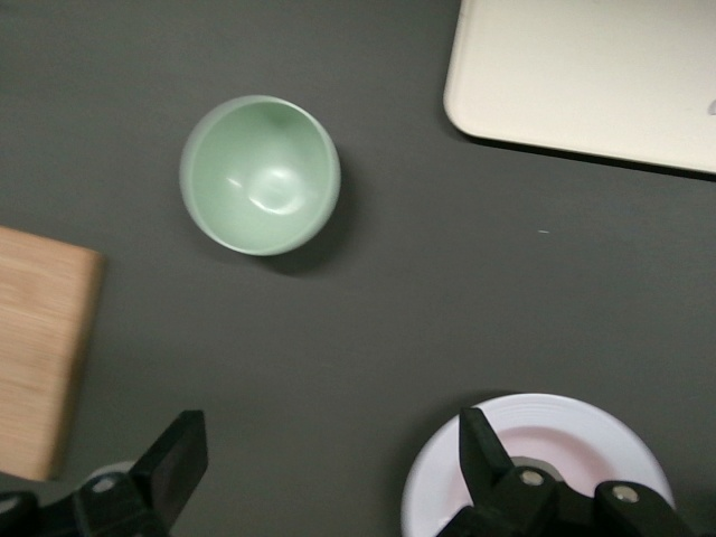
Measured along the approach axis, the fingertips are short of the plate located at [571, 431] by 8 in.
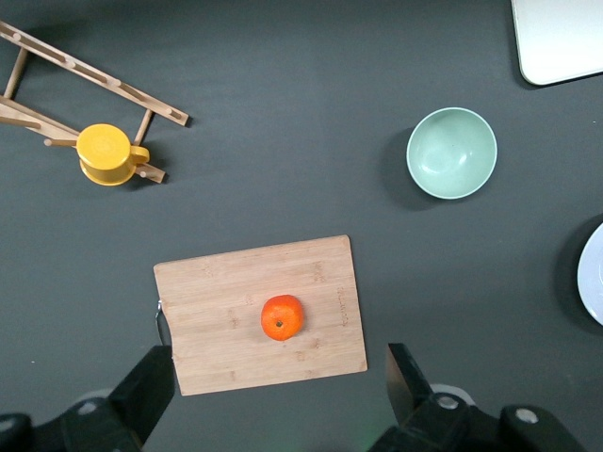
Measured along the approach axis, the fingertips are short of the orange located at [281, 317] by 15 in.
